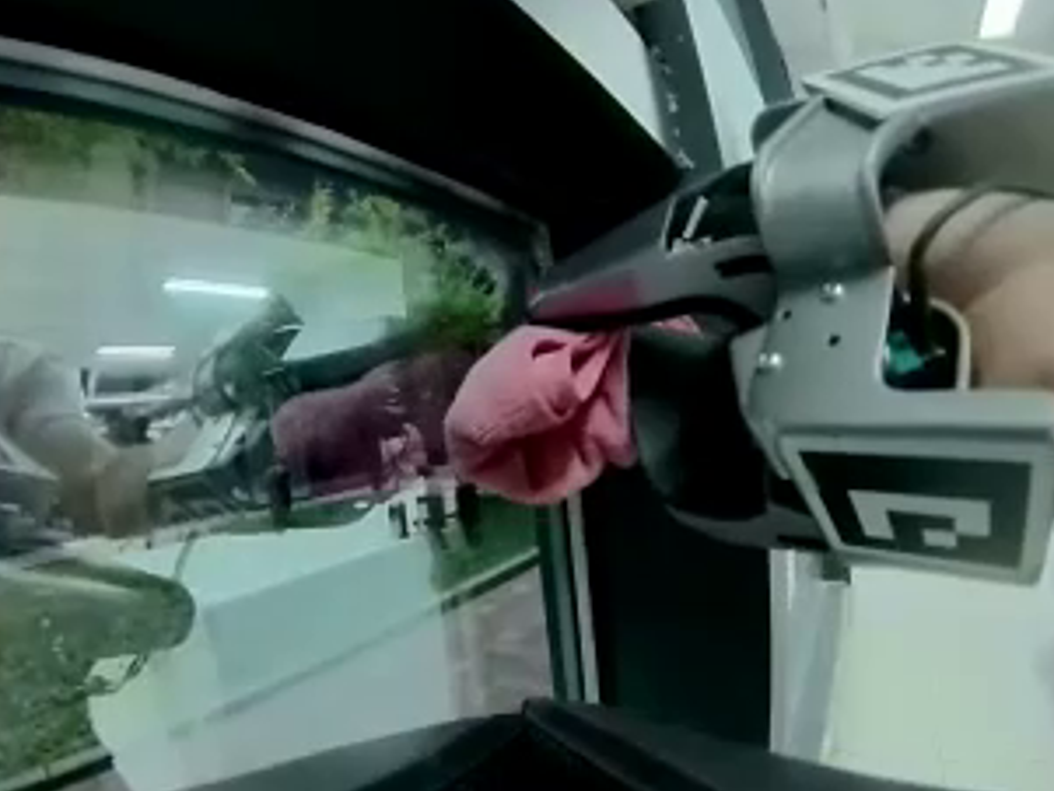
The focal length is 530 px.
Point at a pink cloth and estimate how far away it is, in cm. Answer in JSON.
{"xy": [537, 414], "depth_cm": 16.2}
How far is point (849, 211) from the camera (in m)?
0.10
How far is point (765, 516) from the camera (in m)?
0.15
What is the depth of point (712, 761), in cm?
7.7
